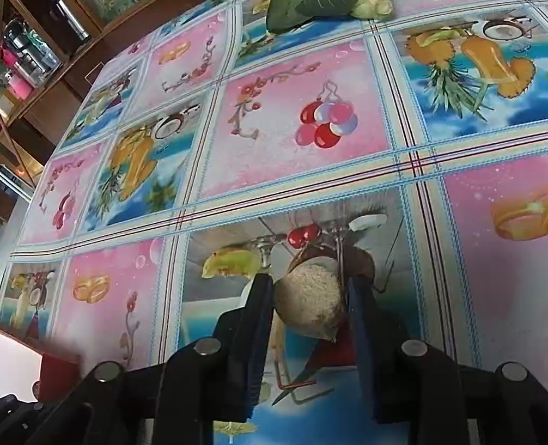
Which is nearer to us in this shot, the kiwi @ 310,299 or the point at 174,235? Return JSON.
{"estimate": "kiwi @ 310,299"}

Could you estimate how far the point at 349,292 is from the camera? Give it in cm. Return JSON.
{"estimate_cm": 10.9}

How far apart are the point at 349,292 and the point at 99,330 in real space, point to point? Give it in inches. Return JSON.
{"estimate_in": 7.1}

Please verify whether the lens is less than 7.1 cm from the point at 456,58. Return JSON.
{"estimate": false}

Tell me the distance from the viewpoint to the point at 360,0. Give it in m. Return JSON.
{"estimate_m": 0.218}

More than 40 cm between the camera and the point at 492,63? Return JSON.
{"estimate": false}

